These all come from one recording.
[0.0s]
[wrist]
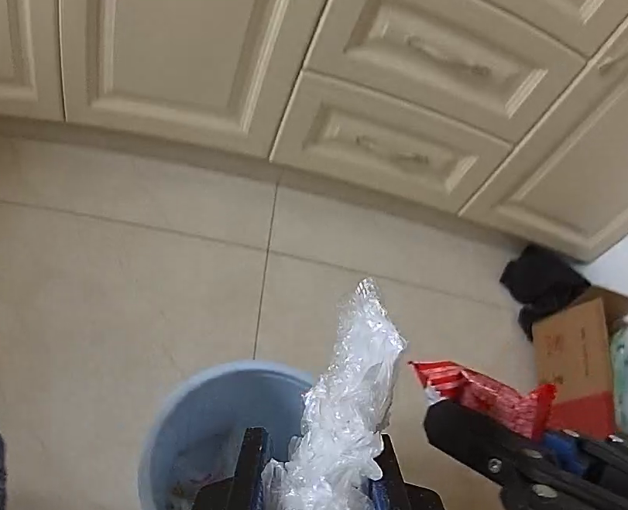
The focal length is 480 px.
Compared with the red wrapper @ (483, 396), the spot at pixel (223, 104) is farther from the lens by 25 inches.
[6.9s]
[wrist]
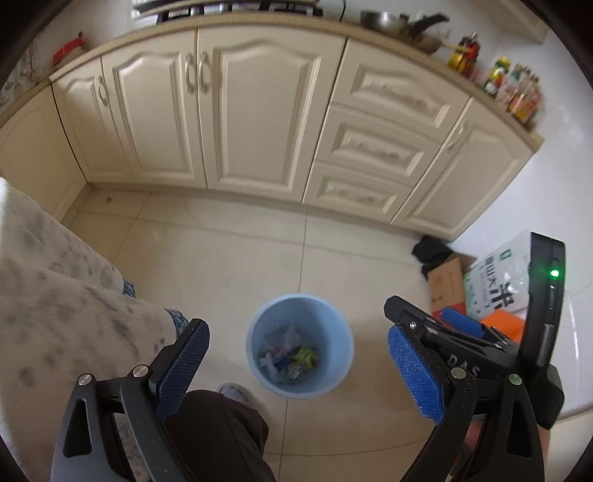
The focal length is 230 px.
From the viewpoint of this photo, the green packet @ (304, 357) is 26 inches away.
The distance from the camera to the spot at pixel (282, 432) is 23 inches.
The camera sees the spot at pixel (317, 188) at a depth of 32 inches.
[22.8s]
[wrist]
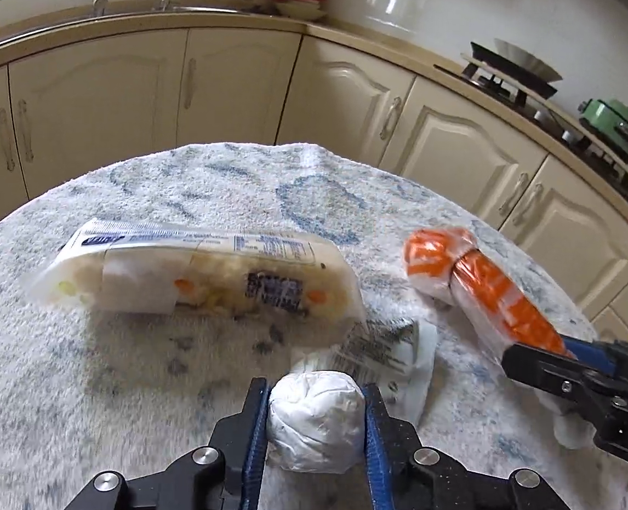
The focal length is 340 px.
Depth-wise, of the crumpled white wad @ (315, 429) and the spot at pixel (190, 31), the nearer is the crumpled white wad @ (315, 429).
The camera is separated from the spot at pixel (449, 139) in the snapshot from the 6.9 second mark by 22 inches.
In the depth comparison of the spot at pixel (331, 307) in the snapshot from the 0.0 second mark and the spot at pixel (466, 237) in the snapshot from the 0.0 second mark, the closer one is the spot at pixel (331, 307) in the snapshot from the 0.0 second mark.
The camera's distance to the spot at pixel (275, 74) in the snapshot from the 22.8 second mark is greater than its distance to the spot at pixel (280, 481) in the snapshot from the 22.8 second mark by 32 inches.
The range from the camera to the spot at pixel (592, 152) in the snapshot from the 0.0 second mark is 33 inches.
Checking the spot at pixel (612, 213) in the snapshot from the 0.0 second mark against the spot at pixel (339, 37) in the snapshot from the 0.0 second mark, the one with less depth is the spot at pixel (339, 37) in the snapshot from the 0.0 second mark.
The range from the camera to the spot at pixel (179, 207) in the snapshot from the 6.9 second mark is 36 inches.
